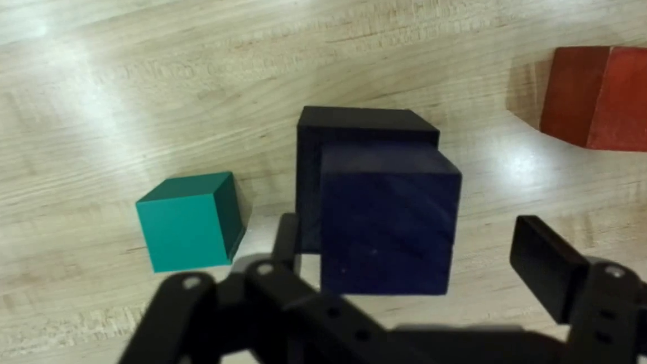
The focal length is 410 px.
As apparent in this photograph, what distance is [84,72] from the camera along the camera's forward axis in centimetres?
25.1

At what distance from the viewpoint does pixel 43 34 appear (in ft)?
0.802

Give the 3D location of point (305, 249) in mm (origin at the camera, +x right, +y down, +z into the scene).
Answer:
(-9, 34, 206)

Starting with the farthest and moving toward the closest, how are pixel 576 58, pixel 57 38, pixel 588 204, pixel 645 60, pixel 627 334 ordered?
pixel 588 204
pixel 57 38
pixel 576 58
pixel 645 60
pixel 627 334

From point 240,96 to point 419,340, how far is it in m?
0.197

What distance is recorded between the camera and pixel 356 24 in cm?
23.8

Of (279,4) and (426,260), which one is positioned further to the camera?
(279,4)

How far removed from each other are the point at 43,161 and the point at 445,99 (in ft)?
0.846

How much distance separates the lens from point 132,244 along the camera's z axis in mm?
286

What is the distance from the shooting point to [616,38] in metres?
0.235

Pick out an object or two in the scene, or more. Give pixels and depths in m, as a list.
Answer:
- navy cube (389,233): 0.149 m
- green cube (185,231): 0.230 m

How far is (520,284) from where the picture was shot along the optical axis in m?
0.289

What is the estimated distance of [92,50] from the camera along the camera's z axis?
247mm

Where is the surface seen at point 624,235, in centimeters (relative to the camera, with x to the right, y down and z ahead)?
(20.6, 3.7, 27.4)

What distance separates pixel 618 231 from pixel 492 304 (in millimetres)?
98

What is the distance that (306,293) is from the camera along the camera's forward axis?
0.098 meters

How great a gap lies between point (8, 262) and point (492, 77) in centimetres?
34.6
